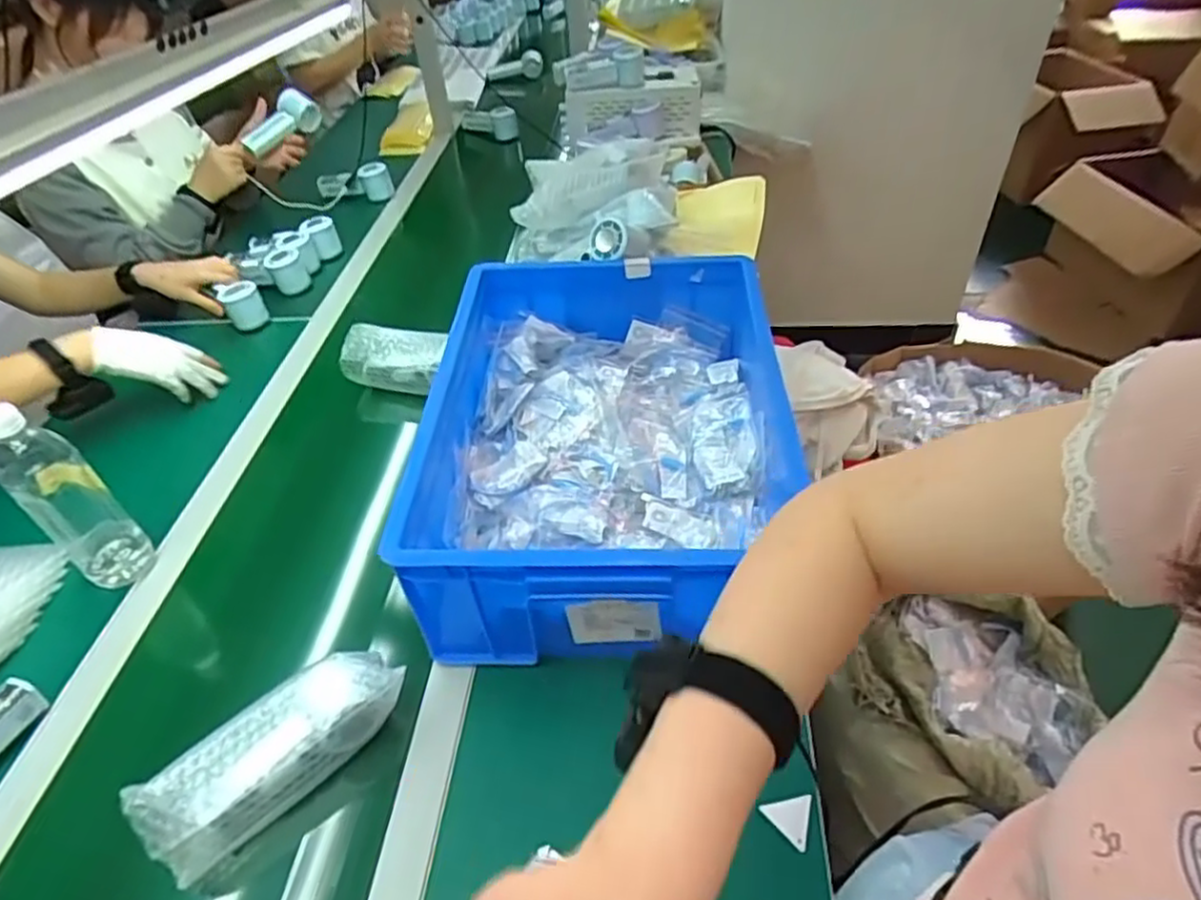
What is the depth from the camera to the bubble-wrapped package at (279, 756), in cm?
58.8
